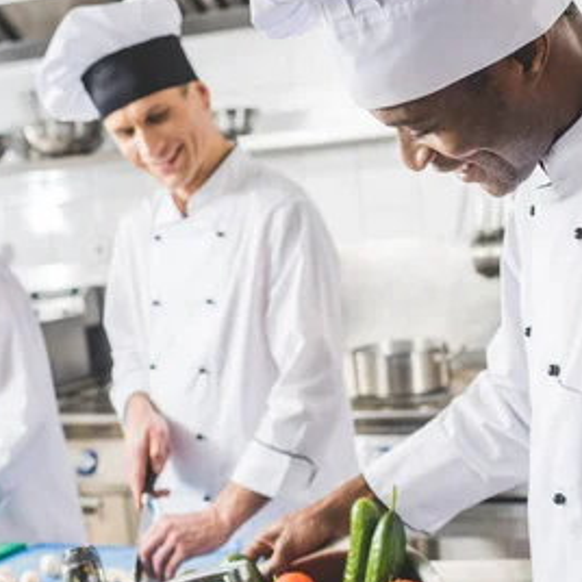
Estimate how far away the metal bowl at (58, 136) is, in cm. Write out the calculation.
Edges: (23, 137), (102, 141)
Physical size ~ 29.3 cm
Apparent size = sqrt((102 - 23)**2 + (141 - 137)**2) = 79 px
Focal length ~ 1190 px
Distance from the camera = focal length * physical size / apparent size = 1190 * 29.3 / 79 = 441.4 cm
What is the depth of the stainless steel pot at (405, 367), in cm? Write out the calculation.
Edges: (350, 368), (449, 368)
Physical size ~ 32.3 cm
Apparent size = 449 - 350 = 99 px
Distance from the camera = focal length * physical size / apparent size = 1190 * 32.3 / 99 = 388.3 cm
